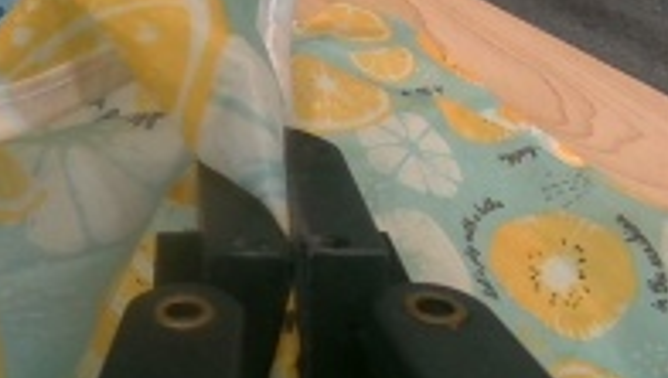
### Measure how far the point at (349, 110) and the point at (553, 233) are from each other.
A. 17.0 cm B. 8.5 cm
B.

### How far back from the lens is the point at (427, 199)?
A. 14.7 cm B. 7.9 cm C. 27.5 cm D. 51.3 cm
C.

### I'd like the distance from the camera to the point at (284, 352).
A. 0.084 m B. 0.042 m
A.

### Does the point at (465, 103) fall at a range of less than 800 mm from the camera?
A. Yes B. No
A.

